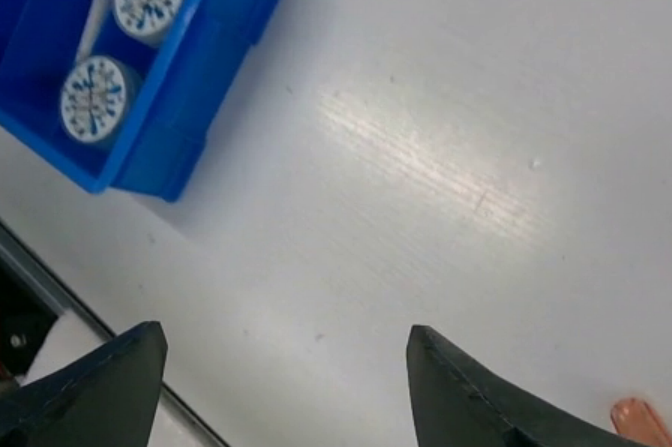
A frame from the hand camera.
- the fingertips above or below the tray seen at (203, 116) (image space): Below.
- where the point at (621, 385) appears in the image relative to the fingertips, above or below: Below.
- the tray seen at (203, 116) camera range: 43.4cm.
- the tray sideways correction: 7.2cm left.
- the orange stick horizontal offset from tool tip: 18.5cm right.
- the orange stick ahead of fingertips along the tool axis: 5.4cm.
